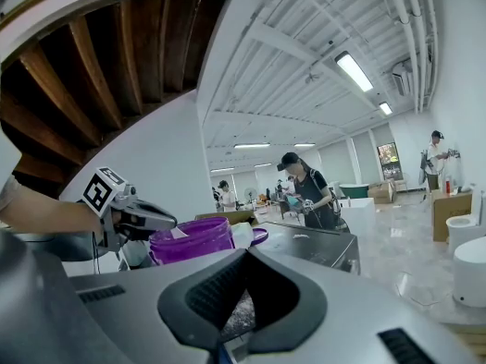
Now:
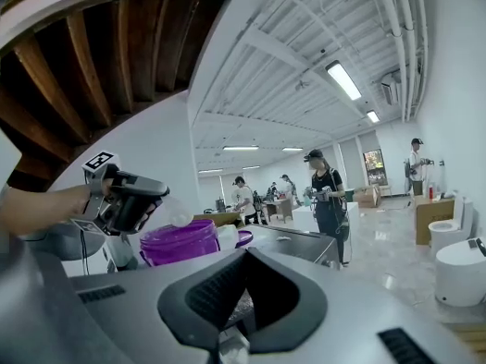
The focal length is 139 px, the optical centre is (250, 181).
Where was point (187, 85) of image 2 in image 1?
[195, 84]
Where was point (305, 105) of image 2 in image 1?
[315, 99]
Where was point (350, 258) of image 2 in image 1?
[366, 256]
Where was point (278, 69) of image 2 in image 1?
[286, 63]
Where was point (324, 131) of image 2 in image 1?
[336, 125]
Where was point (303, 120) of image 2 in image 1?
[314, 115]
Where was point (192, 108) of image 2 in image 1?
[201, 108]
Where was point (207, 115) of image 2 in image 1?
[217, 113]
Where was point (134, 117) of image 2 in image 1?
[144, 119]
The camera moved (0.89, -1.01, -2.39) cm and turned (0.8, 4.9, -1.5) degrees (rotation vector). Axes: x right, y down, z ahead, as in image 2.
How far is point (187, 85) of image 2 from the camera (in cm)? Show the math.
Same point in image 1: (195, 84)
Lens distortion: too large to triangulate
Depth ≈ 155.6 cm
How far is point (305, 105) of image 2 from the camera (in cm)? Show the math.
Same point in image 1: (315, 99)
Lens distortion: too large to triangulate
Depth ≈ 275.7 cm
